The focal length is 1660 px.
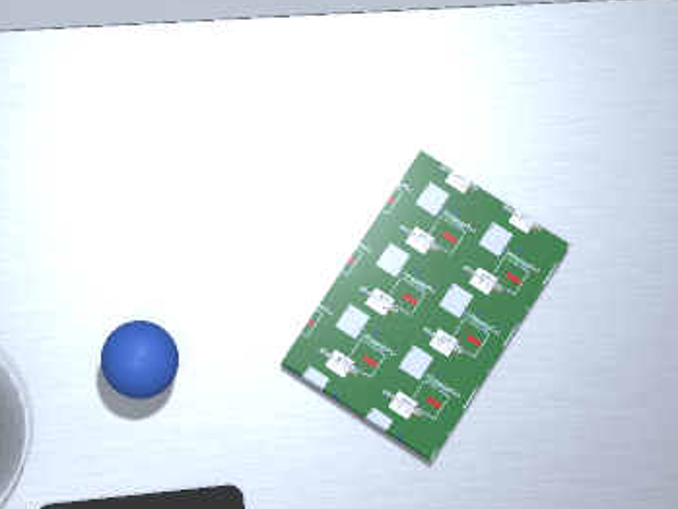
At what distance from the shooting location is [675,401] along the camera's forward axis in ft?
4.101

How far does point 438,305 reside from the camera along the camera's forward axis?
123.2cm

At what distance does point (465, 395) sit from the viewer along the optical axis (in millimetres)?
1222

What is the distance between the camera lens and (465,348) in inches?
48.37

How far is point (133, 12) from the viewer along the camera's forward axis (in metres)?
2.003

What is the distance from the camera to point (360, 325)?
1.223 m
